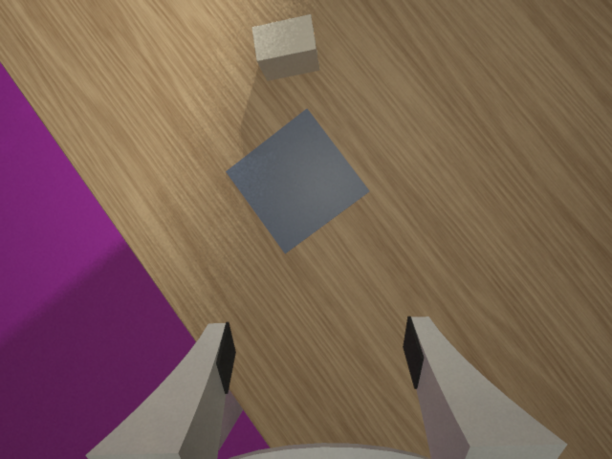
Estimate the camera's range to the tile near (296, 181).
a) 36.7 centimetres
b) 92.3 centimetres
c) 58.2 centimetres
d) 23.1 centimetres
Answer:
a
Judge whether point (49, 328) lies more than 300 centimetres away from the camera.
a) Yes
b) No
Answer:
b
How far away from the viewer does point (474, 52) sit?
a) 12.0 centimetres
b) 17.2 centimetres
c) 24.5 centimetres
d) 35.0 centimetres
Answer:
d
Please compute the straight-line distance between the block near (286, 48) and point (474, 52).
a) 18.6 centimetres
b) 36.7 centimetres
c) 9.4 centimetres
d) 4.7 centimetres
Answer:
a
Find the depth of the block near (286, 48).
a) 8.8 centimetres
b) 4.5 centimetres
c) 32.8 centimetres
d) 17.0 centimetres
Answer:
c
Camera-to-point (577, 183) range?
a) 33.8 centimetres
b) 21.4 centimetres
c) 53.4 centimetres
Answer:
a
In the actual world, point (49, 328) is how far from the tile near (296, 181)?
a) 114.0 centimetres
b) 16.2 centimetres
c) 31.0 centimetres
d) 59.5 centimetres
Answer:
a
